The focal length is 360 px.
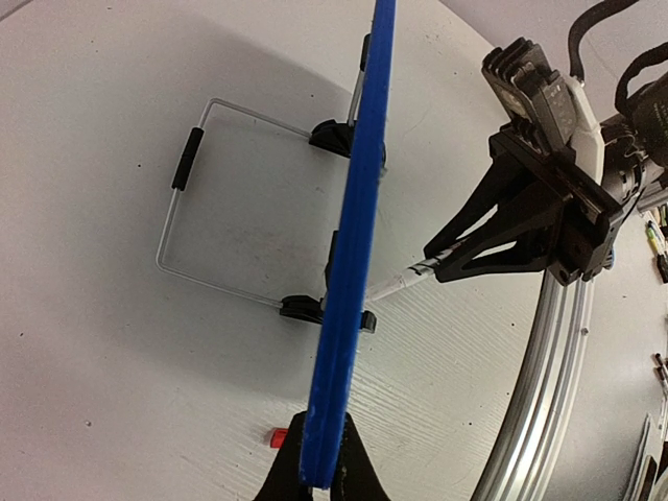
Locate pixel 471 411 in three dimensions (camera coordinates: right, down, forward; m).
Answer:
(0.141, 0.162, 0.298)

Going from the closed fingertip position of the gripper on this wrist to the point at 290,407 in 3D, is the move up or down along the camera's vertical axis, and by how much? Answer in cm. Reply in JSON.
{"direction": "down", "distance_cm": 6.8}

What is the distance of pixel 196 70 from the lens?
29.3 cm

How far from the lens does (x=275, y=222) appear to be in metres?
0.280

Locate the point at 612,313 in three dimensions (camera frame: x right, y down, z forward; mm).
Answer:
(460, 112, 434)

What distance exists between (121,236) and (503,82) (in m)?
0.256

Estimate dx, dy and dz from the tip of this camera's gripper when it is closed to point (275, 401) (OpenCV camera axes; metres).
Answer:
(-0.037, 0.062, 0.146)

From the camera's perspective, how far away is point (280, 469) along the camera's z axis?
6.4 cm

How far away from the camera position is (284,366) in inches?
9.83

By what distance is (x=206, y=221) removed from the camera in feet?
0.851

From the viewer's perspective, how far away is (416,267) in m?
0.198

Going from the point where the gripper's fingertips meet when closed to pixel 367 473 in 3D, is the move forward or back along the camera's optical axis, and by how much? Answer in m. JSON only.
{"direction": "back", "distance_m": 0.031}

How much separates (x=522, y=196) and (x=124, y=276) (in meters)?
0.262

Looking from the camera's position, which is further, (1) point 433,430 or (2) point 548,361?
(2) point 548,361

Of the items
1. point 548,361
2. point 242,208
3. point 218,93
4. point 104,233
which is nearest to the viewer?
point 104,233

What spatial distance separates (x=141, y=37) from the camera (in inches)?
11.08

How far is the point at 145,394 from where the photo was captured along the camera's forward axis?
207mm

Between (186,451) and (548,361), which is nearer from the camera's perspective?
(186,451)

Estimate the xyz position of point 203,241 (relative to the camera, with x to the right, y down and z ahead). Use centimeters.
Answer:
(-9.1, -0.2, 25.4)

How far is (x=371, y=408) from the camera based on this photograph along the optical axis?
26.4 cm

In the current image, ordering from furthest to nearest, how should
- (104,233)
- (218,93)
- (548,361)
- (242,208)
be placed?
(548,361), (218,93), (242,208), (104,233)

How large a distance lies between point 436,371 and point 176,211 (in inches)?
10.15

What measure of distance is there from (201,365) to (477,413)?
0.259 m

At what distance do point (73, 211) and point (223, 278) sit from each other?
12.9 cm

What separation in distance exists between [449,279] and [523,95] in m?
0.113

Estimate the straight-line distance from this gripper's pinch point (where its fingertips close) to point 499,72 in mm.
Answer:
150

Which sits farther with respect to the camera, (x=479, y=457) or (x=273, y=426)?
(x=479, y=457)
